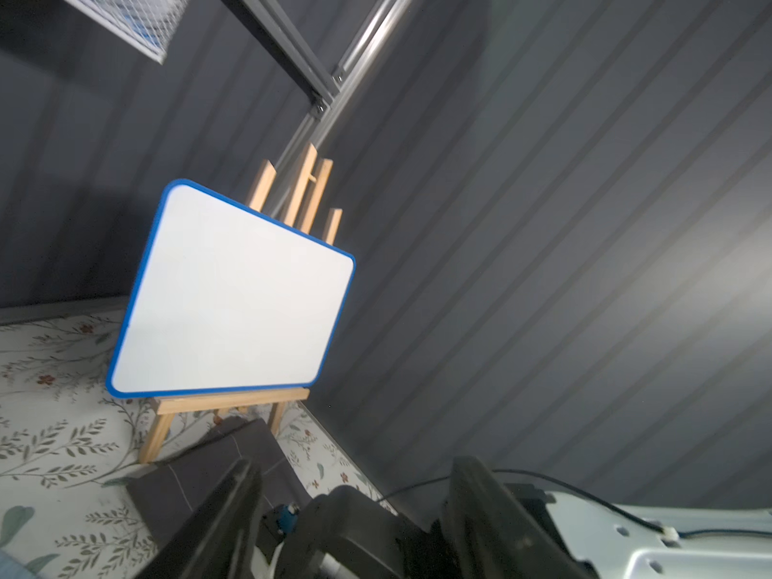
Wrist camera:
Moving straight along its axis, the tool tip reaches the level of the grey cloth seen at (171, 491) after 6.1 inches.
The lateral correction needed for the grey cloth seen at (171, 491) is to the left.
